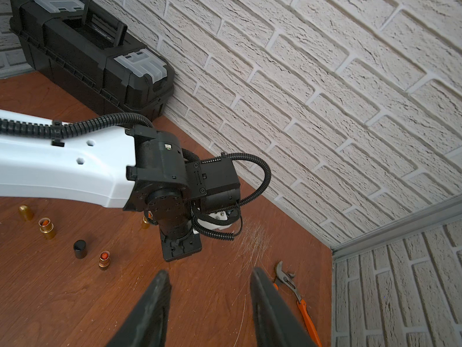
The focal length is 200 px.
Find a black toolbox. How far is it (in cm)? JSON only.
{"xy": [77, 44], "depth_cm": 48.4}
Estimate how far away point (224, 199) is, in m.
0.25
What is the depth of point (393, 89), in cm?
43.3
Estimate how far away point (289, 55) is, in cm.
48.8
